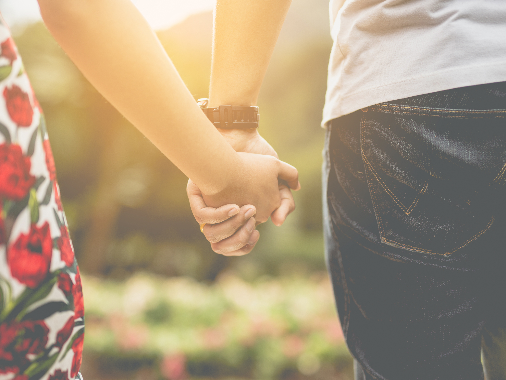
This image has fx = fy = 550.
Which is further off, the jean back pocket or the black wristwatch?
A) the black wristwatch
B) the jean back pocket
A
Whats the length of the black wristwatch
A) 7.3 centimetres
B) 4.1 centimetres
A
